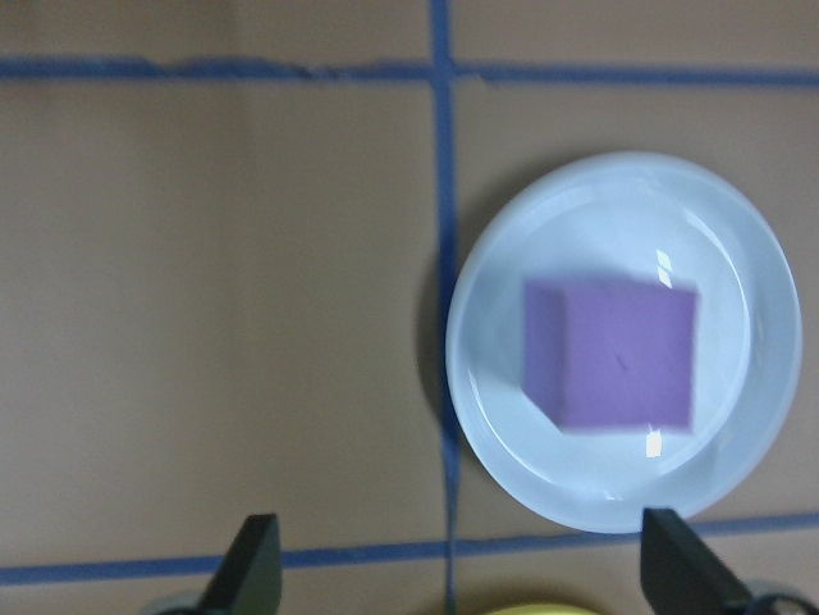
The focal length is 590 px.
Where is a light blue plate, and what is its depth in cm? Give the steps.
Pixel: (493, 423)
Edges: (451, 394), (795, 289)
Apparent span = √((795 - 451)² + (394 - 289)²) = 360 px
Real span ≈ 19.3 cm
Distance = focal length × real span / apparent span = 590 × 19.3 / 360 = 31.6 cm
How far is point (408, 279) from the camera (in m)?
0.306
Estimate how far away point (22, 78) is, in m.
0.275
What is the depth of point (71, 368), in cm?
29.9
